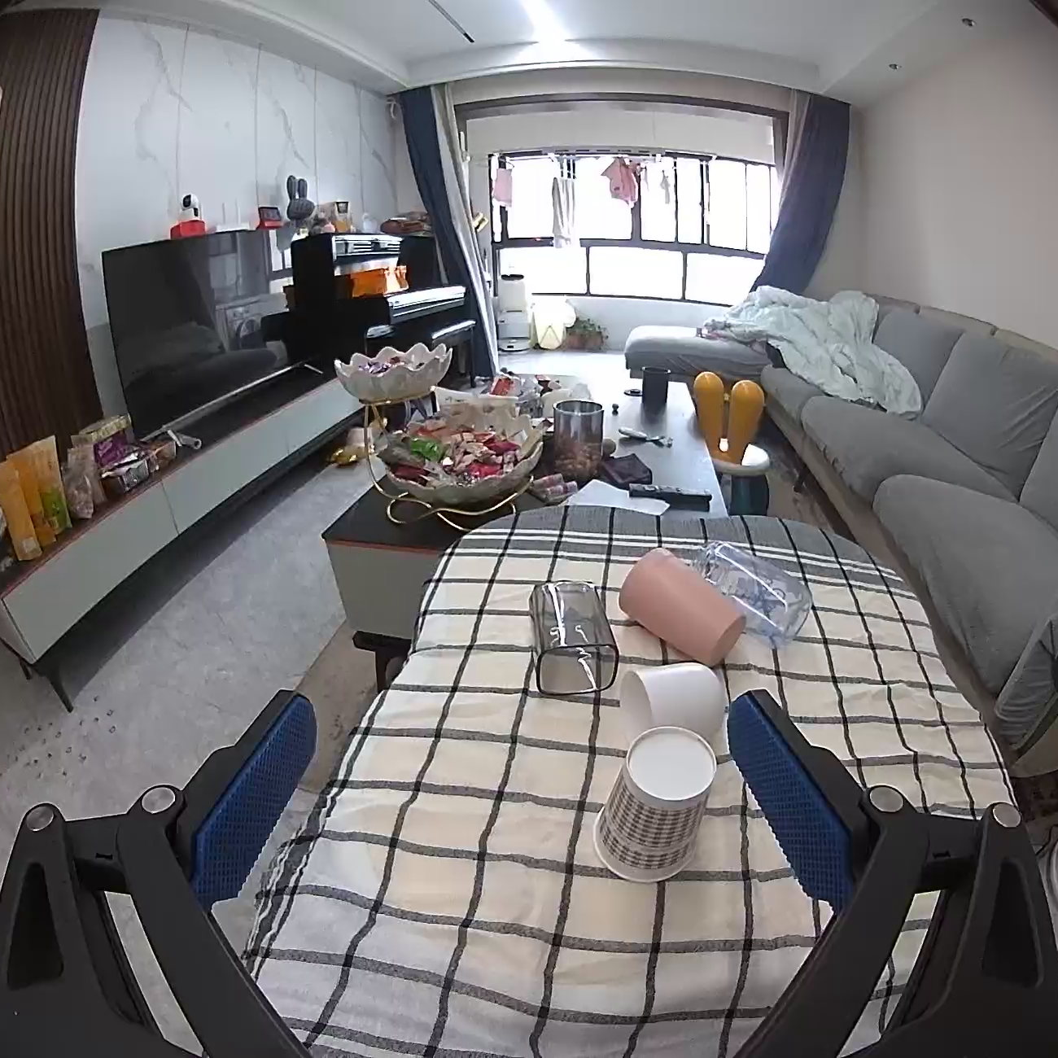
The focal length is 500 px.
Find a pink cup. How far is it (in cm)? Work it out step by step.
Pixel: (665, 592)
Endpoints: (660, 638), (702, 578)
Size in the image = √((702 − 660)² + (638 − 578)²) = 73 px
Physical size ≈ 6.7 cm
Distance = focal length × physical size ÷ size in the image = 500 × 6.7 ÷ 73 = 45.9 cm
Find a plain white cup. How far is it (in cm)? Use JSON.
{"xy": [670, 696], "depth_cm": 32.7}
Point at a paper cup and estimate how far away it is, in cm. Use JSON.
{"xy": [647, 824], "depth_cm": 23.9}
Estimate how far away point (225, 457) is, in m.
1.508
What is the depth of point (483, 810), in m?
0.318
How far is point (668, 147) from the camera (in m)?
2.981
